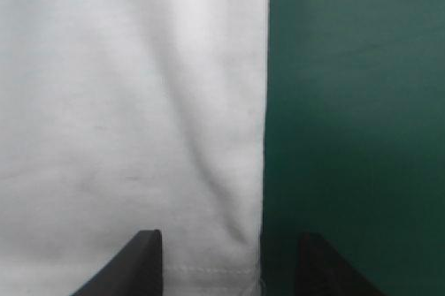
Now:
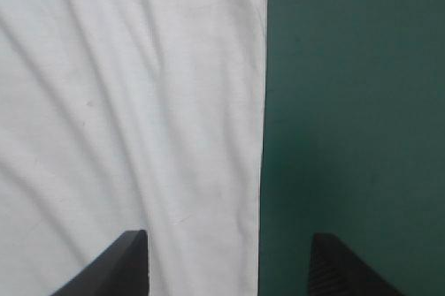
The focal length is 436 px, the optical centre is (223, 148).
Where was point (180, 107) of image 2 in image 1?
out of view
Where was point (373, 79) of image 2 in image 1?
out of view
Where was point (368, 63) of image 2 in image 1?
out of view
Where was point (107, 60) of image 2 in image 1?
out of view
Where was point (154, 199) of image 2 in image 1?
out of view
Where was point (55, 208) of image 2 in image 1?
out of view
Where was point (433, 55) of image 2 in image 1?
out of view
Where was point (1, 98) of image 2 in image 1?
out of view
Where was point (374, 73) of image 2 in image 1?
out of view
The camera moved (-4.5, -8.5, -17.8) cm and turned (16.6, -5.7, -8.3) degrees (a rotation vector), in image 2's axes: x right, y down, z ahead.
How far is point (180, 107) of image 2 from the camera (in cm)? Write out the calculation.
In image 1: out of view, so can't triangulate
Depth by eye ≈ 28.7 cm
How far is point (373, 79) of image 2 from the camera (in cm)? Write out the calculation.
In image 1: out of view, so can't triangulate
Depth by eye ≈ 28.5 cm
